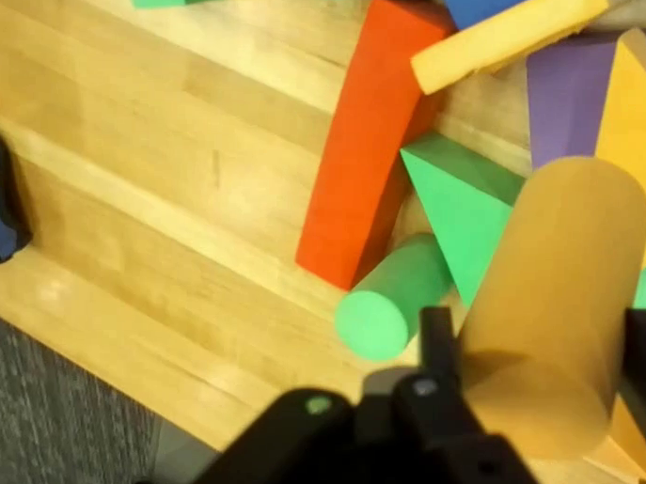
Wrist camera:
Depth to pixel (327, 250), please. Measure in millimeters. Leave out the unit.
370
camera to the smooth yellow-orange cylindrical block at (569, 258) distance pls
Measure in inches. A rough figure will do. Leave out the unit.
6
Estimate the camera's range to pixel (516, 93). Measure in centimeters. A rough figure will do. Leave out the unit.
32
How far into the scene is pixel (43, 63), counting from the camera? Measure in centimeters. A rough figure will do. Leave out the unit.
48
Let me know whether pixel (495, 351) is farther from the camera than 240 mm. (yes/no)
No
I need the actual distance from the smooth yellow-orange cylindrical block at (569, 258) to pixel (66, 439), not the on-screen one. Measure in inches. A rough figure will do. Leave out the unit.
117
